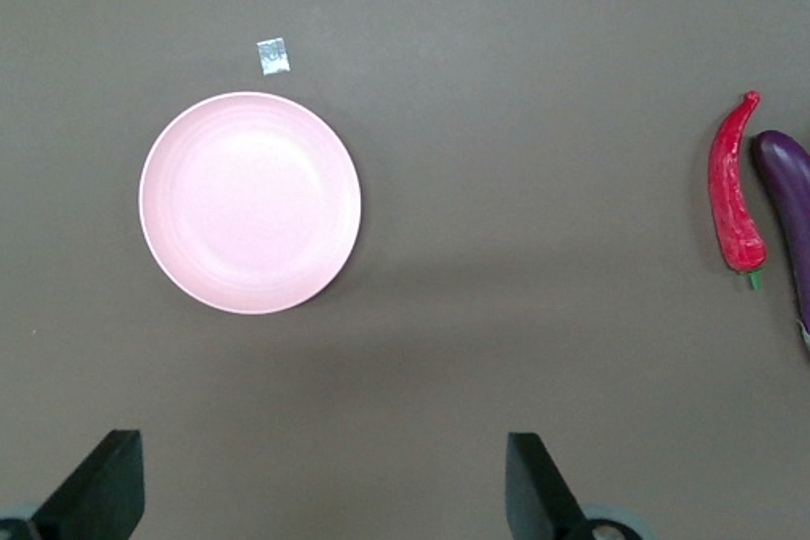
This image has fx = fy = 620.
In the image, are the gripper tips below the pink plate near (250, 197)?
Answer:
yes
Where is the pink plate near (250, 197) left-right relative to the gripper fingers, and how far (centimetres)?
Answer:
left 9.5 cm
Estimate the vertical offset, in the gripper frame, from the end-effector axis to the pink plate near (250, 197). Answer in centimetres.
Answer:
up 4.1 cm
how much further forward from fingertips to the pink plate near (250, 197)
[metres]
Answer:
approx. 0.402 m
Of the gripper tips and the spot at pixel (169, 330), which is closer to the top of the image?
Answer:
the spot at pixel (169, 330)
